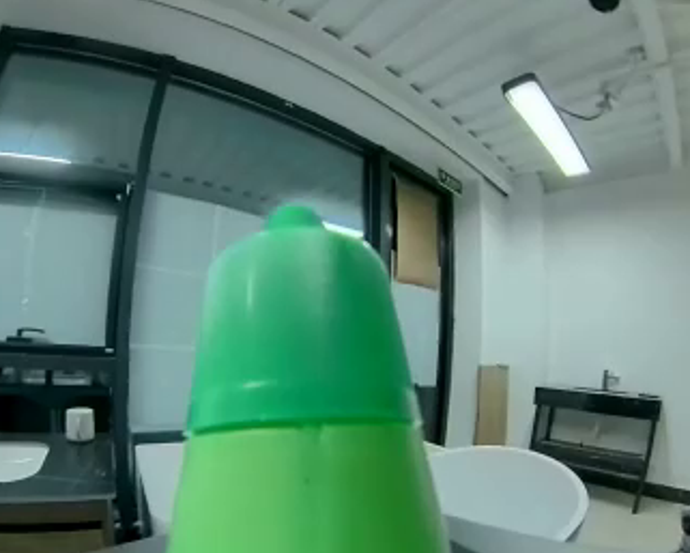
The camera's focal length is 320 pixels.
Between the surface at (188, 153) and the surface at (338, 171), the distance is 3.5 ft.
Between the surface at (63, 229) and the surface at (338, 220), the distance is 5.4 ft.
Between the surface at (224, 72) and the surface at (555, 244), the distance is 9.9 ft.
